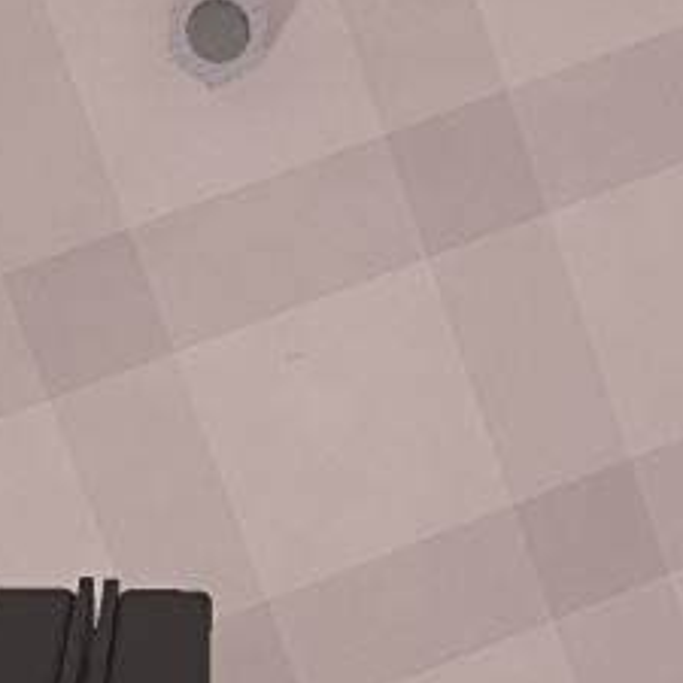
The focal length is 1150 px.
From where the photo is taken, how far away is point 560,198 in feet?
0.552

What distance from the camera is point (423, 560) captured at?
172mm

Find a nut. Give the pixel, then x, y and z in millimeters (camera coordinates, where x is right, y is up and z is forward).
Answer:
(235, 1), at (-14, 45, 149)

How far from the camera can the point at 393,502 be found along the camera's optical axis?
6.70 inches

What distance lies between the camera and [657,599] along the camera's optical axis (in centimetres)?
18.0

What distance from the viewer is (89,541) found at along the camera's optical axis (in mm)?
163

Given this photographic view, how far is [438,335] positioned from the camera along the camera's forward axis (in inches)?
6.61

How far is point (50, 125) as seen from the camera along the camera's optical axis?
15.4 centimetres
